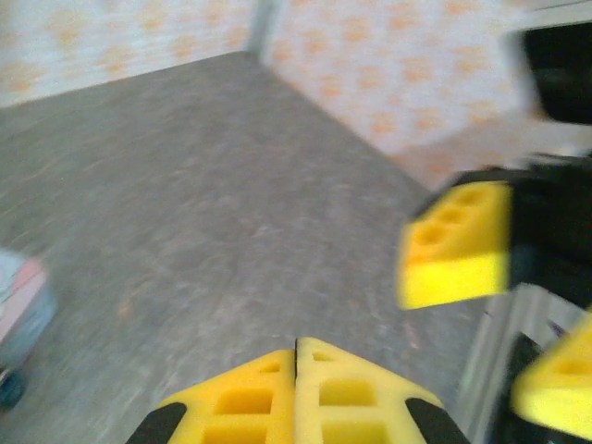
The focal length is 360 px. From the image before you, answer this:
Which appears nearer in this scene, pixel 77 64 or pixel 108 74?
pixel 77 64

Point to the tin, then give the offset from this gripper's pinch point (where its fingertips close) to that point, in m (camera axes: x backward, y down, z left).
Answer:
[20, 310], offset (-0.190, 0.034, 0.214)

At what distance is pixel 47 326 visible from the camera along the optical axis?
34.8 centimetres

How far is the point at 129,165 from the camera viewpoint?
1.666 ft

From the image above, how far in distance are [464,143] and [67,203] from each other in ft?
2.158

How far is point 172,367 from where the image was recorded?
0.364 m

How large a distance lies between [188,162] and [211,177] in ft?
0.139

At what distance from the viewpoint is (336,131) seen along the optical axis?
2.445 feet

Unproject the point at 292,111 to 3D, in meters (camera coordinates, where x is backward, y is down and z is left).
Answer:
(-0.736, -0.226, -0.002)

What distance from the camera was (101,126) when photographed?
0.535 metres

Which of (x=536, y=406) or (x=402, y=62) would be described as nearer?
(x=536, y=406)

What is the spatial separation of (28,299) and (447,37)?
0.692 meters

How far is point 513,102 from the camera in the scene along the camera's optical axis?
0.602m

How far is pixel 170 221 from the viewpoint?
473 mm

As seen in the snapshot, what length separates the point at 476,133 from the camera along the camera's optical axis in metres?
0.660

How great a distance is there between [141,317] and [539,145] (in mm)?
661

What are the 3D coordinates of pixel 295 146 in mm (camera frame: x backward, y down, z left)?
(-665, -139, -7)

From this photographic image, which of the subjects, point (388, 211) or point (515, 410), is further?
point (388, 211)
